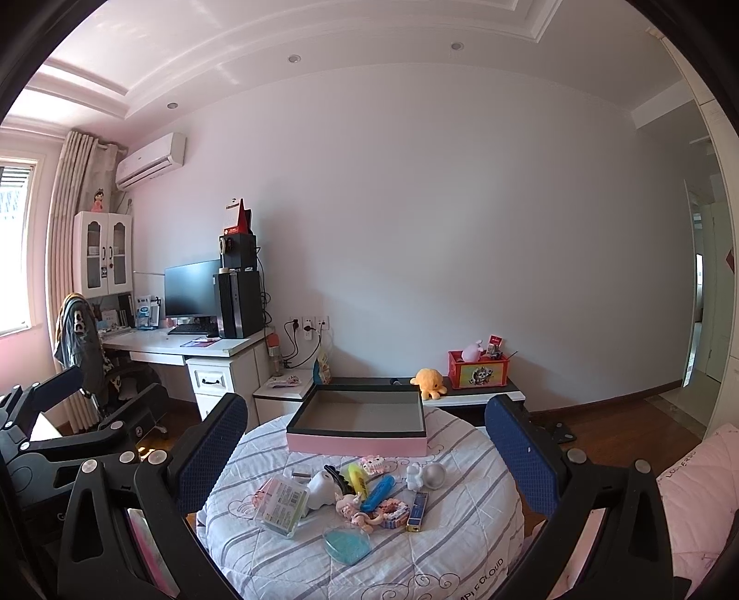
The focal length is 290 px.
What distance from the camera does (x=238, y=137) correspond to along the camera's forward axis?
1.61 meters

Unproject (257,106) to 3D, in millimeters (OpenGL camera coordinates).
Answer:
(-780, 1536, -1560)

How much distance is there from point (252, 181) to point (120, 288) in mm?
1495

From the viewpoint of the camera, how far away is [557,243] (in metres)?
1.48

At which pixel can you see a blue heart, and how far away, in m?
[347,547], 0.286 m

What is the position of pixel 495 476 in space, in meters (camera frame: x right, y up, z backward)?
(0.230, -0.280, -0.402)

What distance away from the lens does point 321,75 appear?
1475 mm

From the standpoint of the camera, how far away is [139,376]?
139.5cm

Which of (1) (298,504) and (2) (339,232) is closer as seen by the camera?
(1) (298,504)

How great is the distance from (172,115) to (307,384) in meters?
2.47

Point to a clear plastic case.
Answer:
(282,501)

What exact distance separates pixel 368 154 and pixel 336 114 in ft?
1.28

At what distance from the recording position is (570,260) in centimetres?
147.8

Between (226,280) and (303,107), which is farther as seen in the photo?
(303,107)

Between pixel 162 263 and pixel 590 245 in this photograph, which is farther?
pixel 162 263

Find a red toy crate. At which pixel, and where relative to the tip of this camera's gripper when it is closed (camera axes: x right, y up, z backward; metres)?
(478, 369), offset (0.622, -0.255, -1.314)

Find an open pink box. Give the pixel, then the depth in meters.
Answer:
[358,423], 0.633 meters

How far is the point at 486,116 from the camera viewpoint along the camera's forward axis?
55.53 inches

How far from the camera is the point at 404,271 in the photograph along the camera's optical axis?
1.62 meters

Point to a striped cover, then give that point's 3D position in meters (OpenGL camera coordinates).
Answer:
(453,545), at (0.119, -0.306, -0.274)

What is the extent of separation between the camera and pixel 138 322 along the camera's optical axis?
184.2 centimetres

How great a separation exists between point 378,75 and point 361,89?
7.09 inches
